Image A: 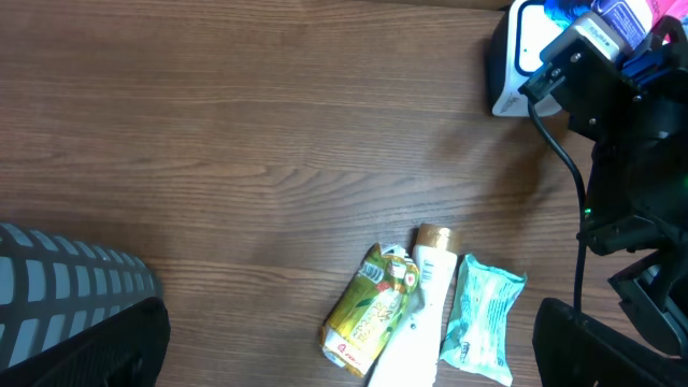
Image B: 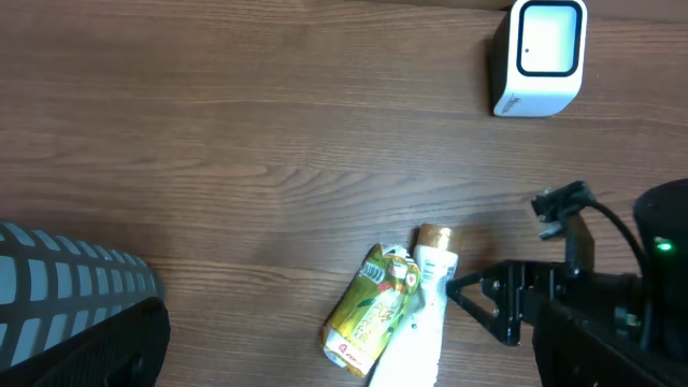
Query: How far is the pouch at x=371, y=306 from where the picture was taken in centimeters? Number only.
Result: 36.6
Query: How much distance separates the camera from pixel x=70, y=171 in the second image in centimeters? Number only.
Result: 43.6
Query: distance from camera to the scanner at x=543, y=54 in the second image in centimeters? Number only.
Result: 39.9
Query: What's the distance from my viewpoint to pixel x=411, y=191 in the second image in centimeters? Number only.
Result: 43.6
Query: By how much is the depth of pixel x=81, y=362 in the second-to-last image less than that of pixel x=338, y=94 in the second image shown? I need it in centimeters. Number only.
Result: 39.9
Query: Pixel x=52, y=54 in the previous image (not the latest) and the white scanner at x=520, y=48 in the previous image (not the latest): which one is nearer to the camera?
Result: white scanner at x=520, y=48 in the previous image (not the latest)
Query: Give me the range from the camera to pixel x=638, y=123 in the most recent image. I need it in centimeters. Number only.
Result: 46.1
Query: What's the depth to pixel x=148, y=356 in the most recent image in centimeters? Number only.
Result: 8.5
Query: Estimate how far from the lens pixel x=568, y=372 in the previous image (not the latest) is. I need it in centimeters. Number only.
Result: 7.6
